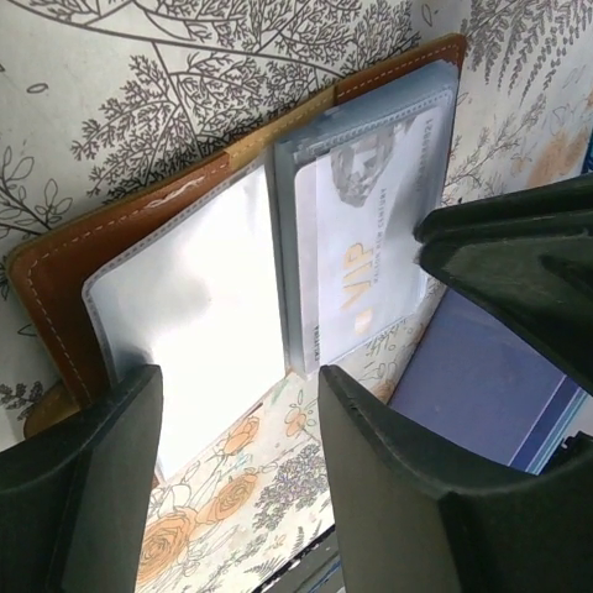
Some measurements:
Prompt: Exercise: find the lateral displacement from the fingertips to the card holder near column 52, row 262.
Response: 3.9 cm left, more or less.

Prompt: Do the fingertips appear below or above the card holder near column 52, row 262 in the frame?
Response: The fingertips appear below the card holder near column 52, row 262 in the frame.

